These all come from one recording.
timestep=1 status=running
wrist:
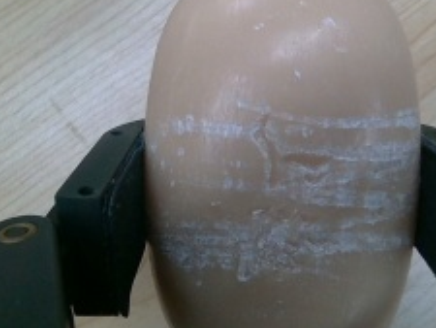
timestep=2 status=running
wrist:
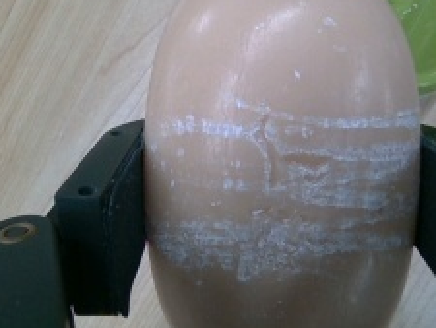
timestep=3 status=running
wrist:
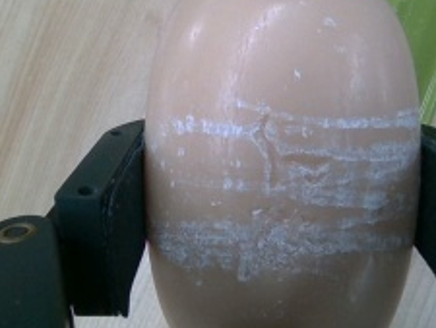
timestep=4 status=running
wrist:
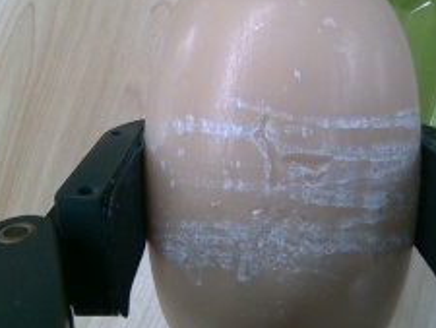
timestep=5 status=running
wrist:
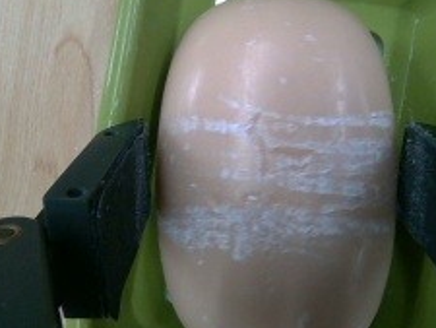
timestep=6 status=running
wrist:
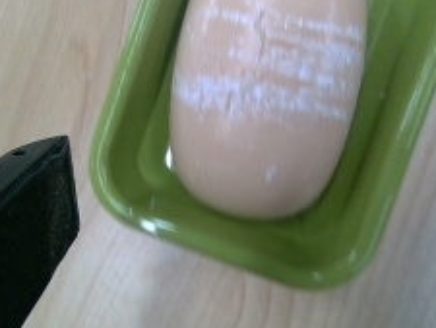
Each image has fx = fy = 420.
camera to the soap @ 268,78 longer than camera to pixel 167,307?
No
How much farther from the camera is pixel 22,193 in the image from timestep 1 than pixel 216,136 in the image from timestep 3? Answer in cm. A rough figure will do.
7 centimetres
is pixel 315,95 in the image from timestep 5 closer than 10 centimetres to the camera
Yes
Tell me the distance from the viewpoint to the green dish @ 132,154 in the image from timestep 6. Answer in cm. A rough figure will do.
14 centimetres
